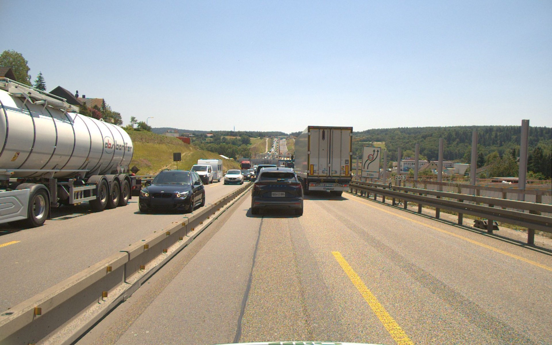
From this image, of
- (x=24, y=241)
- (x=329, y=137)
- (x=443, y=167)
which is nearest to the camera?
(x=24, y=241)

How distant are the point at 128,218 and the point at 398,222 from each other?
8.39m

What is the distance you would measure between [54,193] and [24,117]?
7.24ft

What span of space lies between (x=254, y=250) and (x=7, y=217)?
229 inches

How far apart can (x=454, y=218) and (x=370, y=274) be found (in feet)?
33.2

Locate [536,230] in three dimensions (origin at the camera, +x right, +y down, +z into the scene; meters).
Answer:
(5.85, 1.32, 10.62)

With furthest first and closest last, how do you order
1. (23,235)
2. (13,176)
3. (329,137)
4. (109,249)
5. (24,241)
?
1. (329,137)
2. (13,176)
3. (23,235)
4. (24,241)
5. (109,249)

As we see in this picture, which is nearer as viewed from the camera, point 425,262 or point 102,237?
point 425,262

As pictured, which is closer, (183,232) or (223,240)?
(183,232)

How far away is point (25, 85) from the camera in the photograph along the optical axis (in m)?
11.3

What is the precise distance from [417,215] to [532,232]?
6228 mm

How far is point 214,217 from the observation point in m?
13.7

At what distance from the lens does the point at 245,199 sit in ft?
80.2

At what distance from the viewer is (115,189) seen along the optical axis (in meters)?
17.7

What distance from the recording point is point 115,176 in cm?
1818

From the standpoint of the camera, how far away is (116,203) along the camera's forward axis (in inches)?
714

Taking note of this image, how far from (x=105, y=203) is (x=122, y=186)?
1.83 metres

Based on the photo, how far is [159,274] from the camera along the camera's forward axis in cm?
672

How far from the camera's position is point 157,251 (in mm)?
7132

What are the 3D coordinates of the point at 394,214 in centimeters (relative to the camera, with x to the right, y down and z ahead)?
(413, 157, 1687)

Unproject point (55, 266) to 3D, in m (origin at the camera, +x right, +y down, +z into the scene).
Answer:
(-3.55, 1.46, 7.33)

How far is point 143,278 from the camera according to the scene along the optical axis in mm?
6081

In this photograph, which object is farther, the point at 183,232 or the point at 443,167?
the point at 443,167
